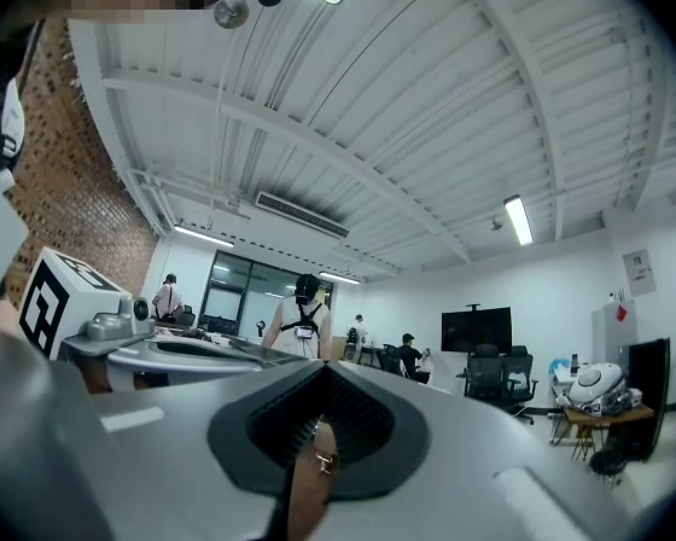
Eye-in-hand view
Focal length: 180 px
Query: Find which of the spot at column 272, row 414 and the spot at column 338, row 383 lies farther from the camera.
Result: the spot at column 338, row 383
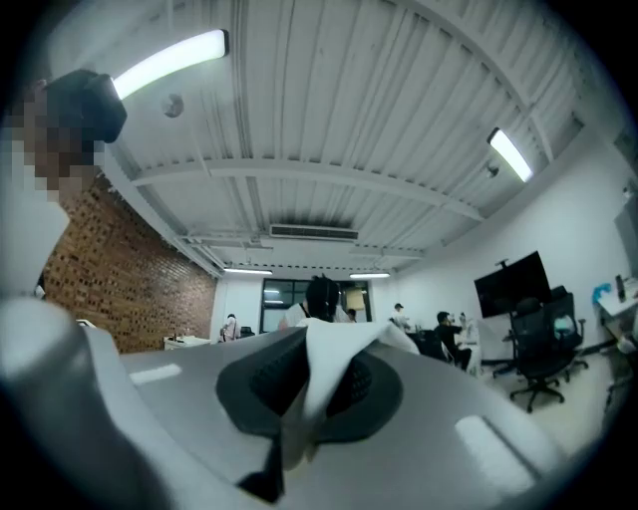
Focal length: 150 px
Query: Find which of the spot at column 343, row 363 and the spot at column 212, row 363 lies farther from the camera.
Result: the spot at column 343, row 363
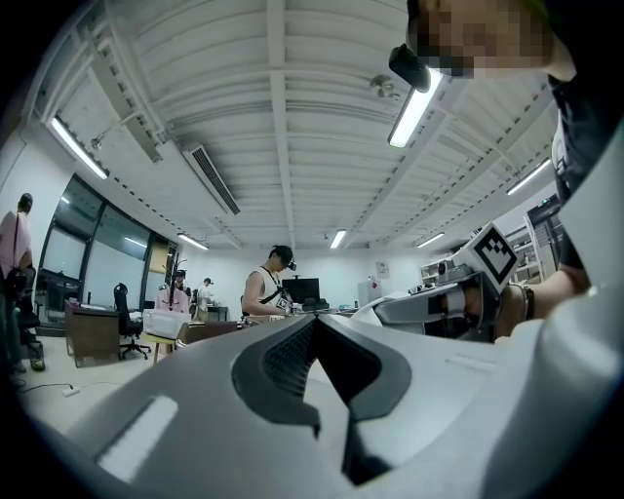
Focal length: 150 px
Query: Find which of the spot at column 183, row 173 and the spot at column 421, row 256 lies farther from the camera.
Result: the spot at column 421, row 256
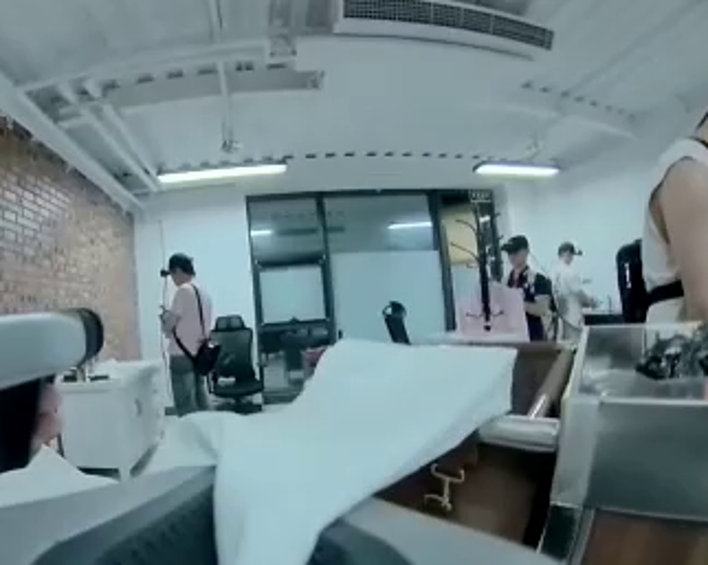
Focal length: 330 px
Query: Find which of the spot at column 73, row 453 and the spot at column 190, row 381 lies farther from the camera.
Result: the spot at column 190, row 381
